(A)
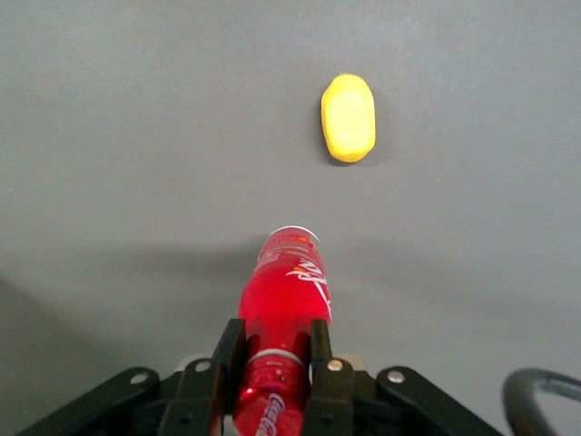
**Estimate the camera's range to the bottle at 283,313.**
16.2 centimeters

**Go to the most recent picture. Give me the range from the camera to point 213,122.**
36.9 centimeters

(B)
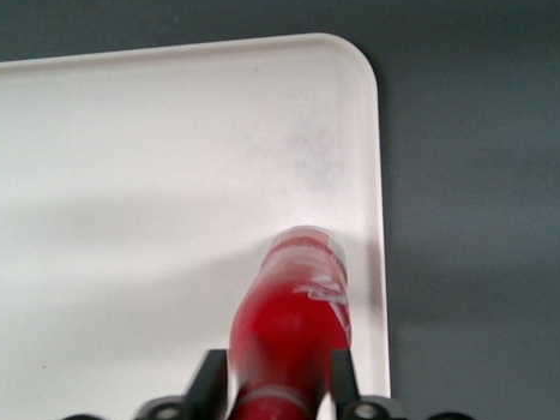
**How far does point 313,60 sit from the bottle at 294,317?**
16.3 centimeters

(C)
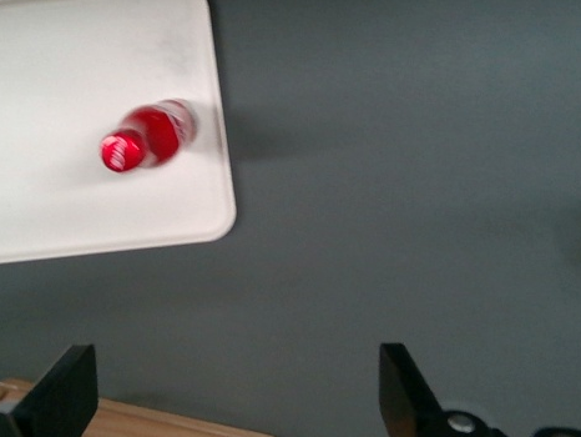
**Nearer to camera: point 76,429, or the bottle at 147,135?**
Point 76,429

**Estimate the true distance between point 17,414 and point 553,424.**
67.4 centimeters

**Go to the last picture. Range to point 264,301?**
54.7 centimeters

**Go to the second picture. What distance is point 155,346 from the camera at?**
32.0 centimeters

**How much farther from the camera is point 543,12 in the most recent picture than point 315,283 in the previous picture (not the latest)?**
27.6 centimeters

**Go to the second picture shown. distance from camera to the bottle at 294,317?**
17.4 centimeters

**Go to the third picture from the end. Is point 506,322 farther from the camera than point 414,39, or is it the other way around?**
Point 506,322

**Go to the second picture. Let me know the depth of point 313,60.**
27.3 centimeters

